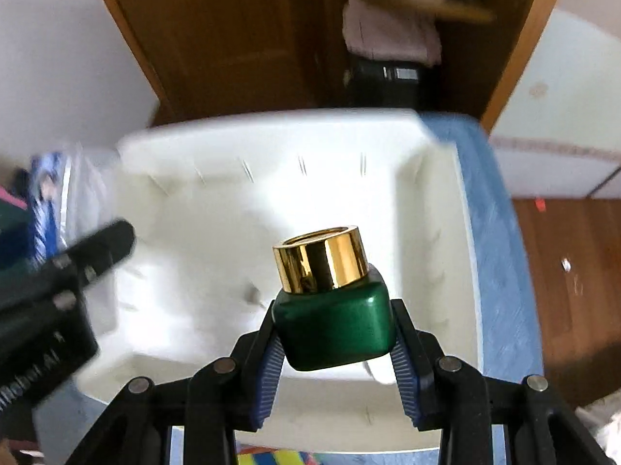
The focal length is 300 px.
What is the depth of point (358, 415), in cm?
20.7
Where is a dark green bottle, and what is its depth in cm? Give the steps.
Pixel: (332, 313)
Endpoints: (272, 310), (386, 286)
Apparent span = √((386 − 272)² + (310 − 286)²) = 116 px
Actual span ≈ 3.6 cm
Distance from the camera = focal length × actual span / apparent span = 300 × 3.6 / 116 = 9.3 cm
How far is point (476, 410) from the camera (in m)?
0.053
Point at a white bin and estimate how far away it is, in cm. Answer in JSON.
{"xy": [208, 193], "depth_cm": 30.1}
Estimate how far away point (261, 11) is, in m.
0.861
